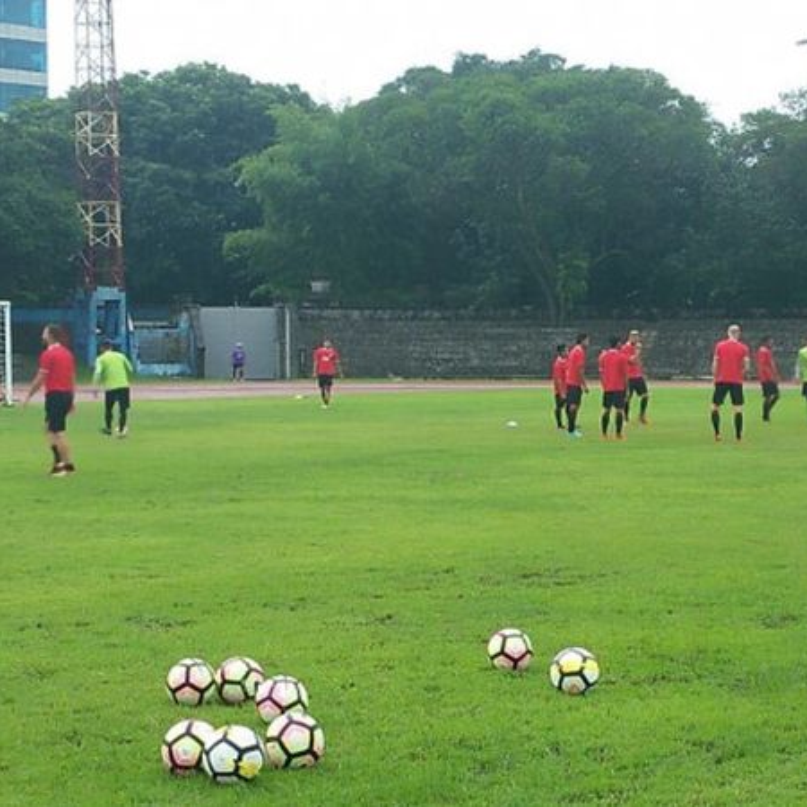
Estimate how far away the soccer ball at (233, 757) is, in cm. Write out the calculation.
Edges: (200, 761), (266, 761)
True span ≈ 25.0 cm
Span in the image = 266 - 200 = 66 px
Focal length ≈ 1490 px
Depth = focal length * true span / span in the image = 1490 * 25.0 / 66 = 564.4 cm
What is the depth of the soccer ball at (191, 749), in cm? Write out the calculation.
Edges: (188, 718), (188, 773)
True span ≈ 21.4 cm
Span in the image = 773 - 718 = 55 px
Depth = focal length * true span / span in the image = 1490 * 21.4 / 55 = 579.7 cm
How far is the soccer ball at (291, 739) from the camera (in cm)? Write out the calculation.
Edges: (263, 739), (326, 739)
True span ≈ 24.6 cm
Span in the image = 326 - 263 = 63 px
Depth = focal length * true span / span in the image = 1490 * 24.6 / 63 = 581.8 cm
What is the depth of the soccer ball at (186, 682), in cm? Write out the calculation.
Edges: (164, 682), (215, 682)
True span ≈ 23.9 cm
Span in the image = 215 - 164 = 51 px
Depth = focal length * true span / span in the image = 1490 * 23.9 / 51 = 698.3 cm
